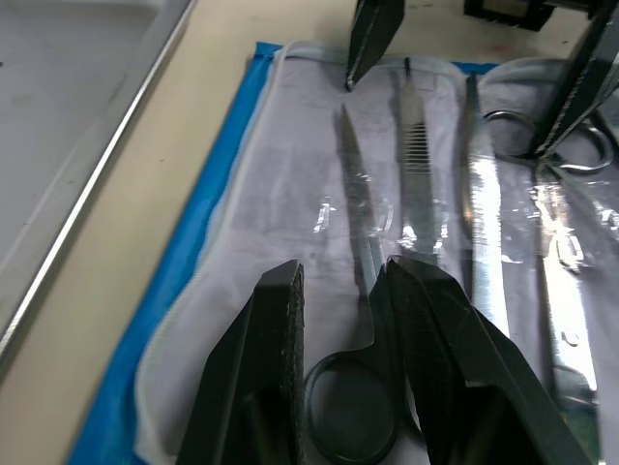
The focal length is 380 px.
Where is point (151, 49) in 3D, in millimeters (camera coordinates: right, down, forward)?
(-75, -87, 179)

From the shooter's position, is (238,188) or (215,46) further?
(215,46)

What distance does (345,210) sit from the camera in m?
0.126

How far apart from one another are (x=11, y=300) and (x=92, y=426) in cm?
5.2

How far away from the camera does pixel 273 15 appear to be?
0.199 meters

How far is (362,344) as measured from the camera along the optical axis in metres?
0.100

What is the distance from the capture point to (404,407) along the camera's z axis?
0.285 feet

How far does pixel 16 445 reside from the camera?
94 millimetres

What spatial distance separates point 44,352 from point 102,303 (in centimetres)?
1.9

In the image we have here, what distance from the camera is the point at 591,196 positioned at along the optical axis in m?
0.128

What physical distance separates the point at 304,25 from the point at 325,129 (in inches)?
3.12

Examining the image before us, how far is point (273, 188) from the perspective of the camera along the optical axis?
5.20 inches

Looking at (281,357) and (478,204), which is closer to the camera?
(281,357)

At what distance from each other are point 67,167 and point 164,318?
85 millimetres

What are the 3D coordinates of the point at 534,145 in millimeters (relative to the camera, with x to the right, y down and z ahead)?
(77, -30, 130)

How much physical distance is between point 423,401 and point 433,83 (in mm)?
132

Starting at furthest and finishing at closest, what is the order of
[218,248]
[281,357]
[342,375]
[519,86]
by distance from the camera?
[519,86] > [218,248] > [342,375] > [281,357]

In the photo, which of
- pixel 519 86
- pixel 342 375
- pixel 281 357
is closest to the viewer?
pixel 281 357

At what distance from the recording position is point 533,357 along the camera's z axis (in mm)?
99

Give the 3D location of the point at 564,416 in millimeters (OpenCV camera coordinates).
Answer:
(61, 44, 90)

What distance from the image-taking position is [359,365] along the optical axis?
0.096m

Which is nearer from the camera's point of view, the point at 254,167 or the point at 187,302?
the point at 187,302

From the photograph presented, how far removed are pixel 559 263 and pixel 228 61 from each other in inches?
6.23
